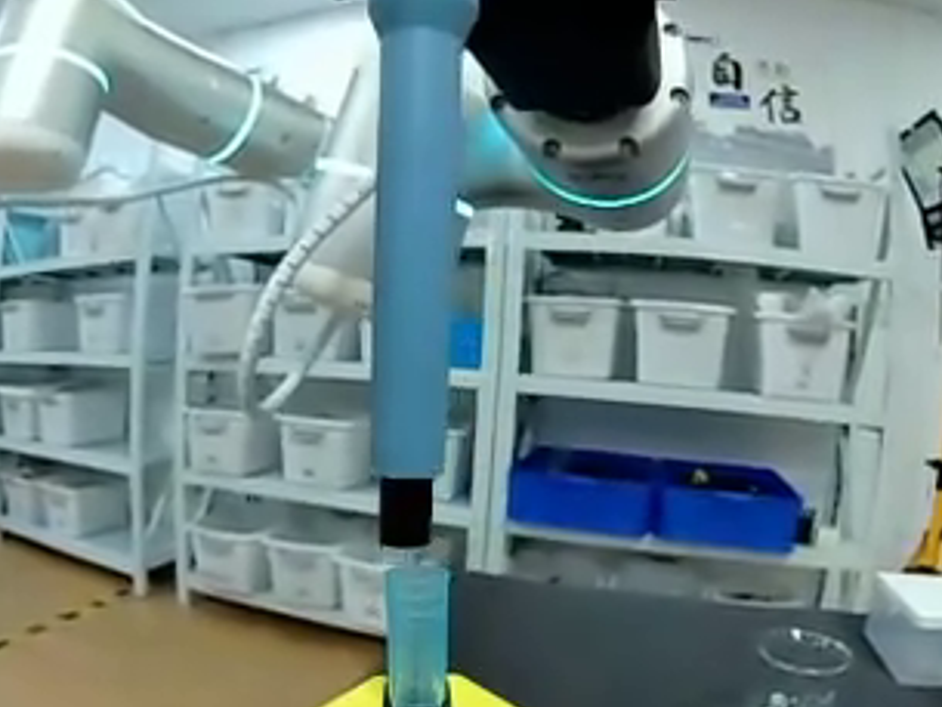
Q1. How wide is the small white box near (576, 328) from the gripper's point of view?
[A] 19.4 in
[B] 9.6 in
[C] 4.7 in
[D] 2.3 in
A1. [B] 9.6 in

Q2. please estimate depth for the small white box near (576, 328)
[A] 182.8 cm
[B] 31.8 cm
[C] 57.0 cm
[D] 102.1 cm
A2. [A] 182.8 cm

